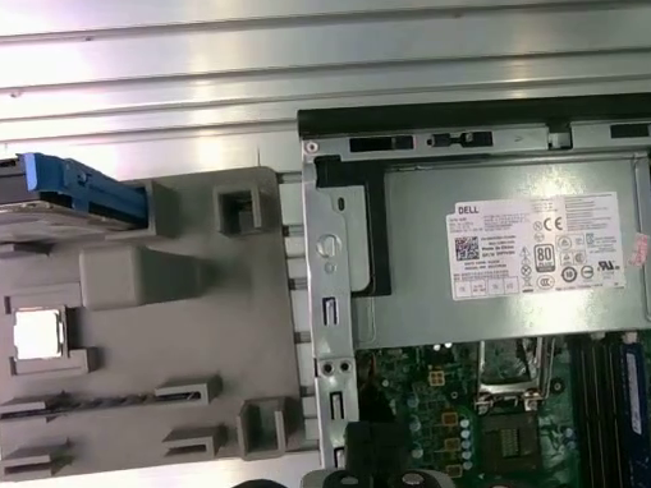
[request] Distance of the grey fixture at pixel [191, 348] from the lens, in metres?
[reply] 0.368
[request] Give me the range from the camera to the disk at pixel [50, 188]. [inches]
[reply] 8.7
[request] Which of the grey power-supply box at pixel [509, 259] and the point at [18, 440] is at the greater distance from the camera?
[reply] point at [18, 440]
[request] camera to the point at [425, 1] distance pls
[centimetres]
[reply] 38.8
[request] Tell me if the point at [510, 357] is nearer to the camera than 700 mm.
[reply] yes
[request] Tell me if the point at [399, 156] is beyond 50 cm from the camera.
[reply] no
